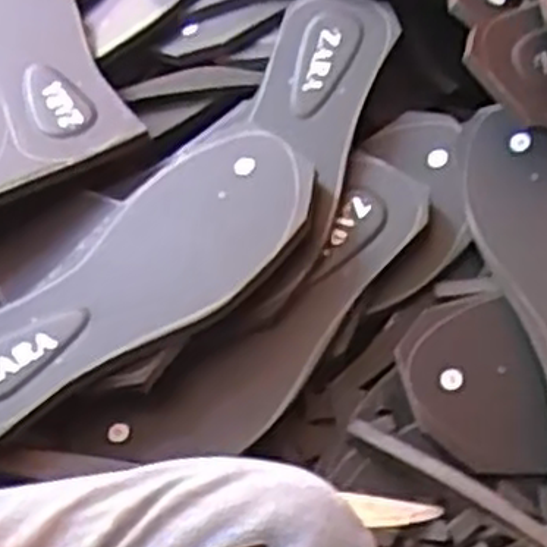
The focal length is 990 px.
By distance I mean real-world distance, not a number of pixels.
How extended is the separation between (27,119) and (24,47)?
7.8cm

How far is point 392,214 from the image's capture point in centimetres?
58.5

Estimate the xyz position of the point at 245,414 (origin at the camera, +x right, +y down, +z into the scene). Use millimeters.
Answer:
(-16, 82, 582)

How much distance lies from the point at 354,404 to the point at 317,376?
28mm

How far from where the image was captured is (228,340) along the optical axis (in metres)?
0.565

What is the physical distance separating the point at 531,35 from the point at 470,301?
0.156 meters

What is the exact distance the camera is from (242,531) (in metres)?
0.409

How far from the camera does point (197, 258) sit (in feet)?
1.833

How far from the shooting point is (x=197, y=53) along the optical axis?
0.680 m

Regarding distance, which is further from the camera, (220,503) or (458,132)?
(458,132)

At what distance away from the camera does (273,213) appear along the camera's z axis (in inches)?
21.93

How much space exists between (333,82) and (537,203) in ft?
0.480

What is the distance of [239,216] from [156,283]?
2.48 inches

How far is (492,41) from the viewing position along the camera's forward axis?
557 millimetres

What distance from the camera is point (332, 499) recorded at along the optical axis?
0.440m

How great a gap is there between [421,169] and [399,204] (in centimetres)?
3.4

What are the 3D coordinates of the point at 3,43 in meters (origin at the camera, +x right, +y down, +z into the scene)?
(-0.196, -0.167, 0.705)

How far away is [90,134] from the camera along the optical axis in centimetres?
62.8

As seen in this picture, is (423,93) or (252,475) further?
(423,93)

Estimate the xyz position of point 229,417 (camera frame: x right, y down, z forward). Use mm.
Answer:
(-26, 83, 580)
